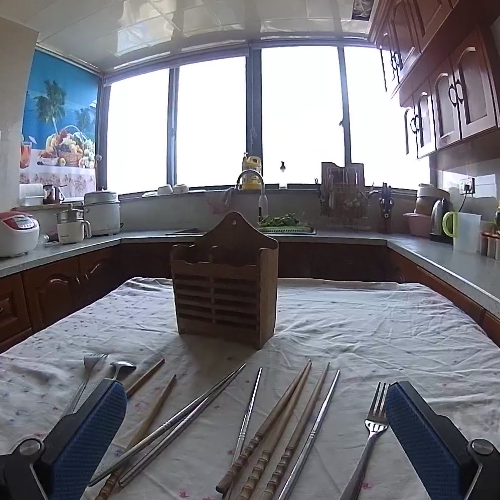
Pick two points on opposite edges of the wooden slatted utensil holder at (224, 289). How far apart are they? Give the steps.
Real span ~ 19.2 cm
Opposite edges: (220, 338), (226, 214)
Span in pixels = sqrt((226 - 220)**2 + (338 - 214)**2) = 124 px
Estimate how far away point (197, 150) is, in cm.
217.6
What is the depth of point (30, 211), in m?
1.485
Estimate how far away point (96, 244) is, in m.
1.418
